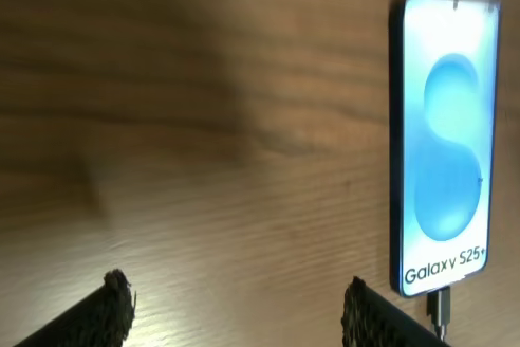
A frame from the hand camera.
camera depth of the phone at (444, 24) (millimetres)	187
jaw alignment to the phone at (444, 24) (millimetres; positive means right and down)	115, -68
